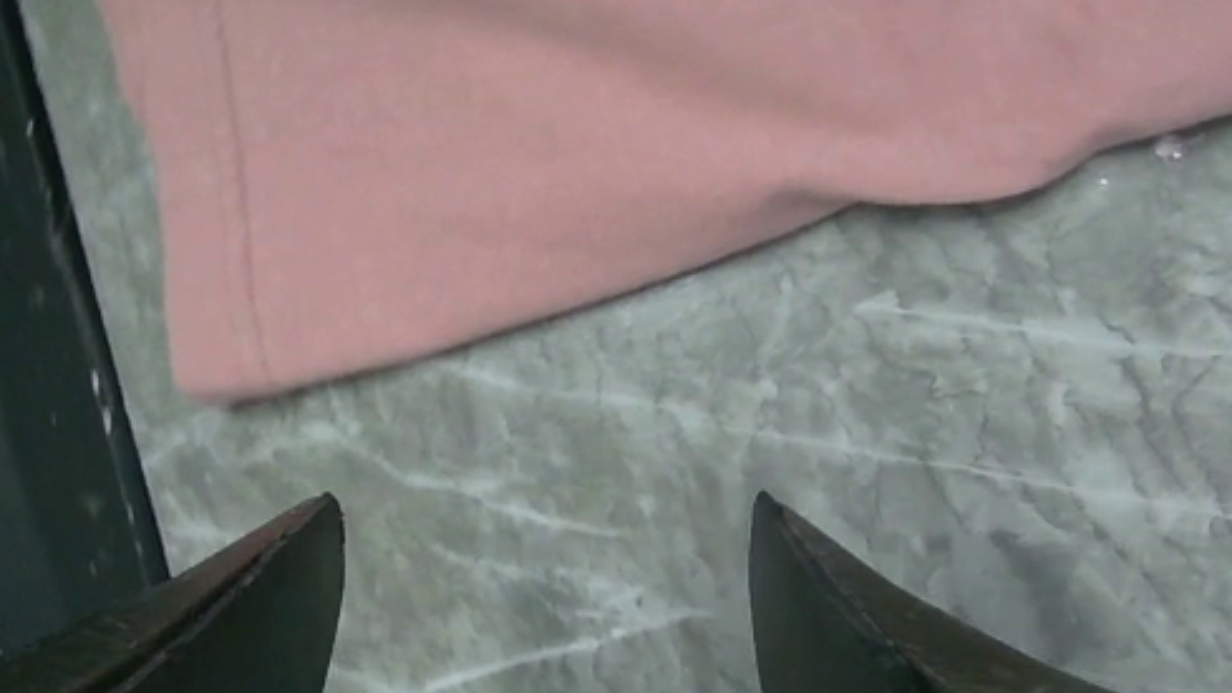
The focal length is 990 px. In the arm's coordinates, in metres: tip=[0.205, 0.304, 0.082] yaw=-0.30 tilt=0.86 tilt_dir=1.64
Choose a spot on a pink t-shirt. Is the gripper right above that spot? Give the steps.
Pink t-shirt: pixel (482, 66)
Spot straight below the gripper: (680, 460)
Error right in the picture ~ -0.044 m
Error up in the picture ~ 0.086 m
Picture right, in the arm's axes = (cos(yaw), sin(yaw)) = (cos(-0.30), sin(-0.30)) = (0.955, -0.296)
Picture up, in the arm's axes = (-sin(yaw), cos(yaw)) = (0.296, 0.955)
Move = error right * picture right + error up * picture up = -0.044 * (0.955, -0.296) + 0.086 * (0.296, 0.955) = (-0.017, 0.095) m
New position = tip + move = (0.205, 0.304) + (-0.017, 0.095) = (0.188, 0.399) m
Distance to move = sqrt((-0.017)**2 + 0.095**2) = 0.097 m
Lined up (within 0.02 m)? 0.097 >= 0.02, so no
